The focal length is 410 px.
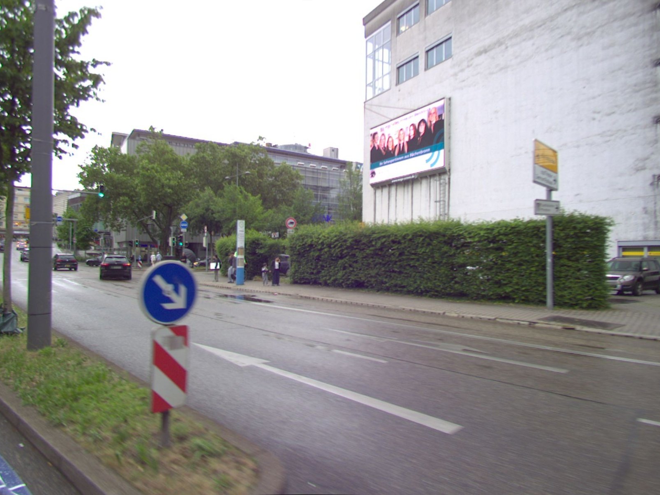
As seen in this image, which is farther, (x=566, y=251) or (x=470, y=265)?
(x=470, y=265)

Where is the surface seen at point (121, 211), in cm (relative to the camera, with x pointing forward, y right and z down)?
(4834, -2515, -416)

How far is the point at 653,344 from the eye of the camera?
8960 millimetres

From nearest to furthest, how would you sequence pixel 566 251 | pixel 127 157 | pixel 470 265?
pixel 566 251 → pixel 470 265 → pixel 127 157

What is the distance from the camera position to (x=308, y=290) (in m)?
19.6

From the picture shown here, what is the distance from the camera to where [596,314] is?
11.9 metres

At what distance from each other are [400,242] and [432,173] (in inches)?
729

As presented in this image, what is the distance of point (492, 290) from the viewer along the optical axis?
1421 cm

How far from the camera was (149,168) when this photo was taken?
45.1 meters

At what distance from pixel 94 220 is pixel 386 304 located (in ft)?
162

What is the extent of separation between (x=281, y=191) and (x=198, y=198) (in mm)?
11973

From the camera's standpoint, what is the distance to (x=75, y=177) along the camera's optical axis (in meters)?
49.7

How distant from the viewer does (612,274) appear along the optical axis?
489 inches

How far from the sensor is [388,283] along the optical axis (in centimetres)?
1729

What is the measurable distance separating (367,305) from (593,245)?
6.87 m

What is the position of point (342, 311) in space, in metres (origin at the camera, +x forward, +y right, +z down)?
(12.81, 0.38, 1.92)

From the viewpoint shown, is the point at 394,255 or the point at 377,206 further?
the point at 377,206

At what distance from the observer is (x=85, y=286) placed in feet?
63.1

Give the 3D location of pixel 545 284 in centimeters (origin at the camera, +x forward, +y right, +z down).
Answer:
(1323, 674, 112)

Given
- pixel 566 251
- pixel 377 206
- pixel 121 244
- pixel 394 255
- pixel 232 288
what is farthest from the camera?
pixel 121 244

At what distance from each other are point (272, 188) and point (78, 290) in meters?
40.7

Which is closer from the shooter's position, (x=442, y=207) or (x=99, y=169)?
(x=442, y=207)

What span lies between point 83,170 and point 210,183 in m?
16.5
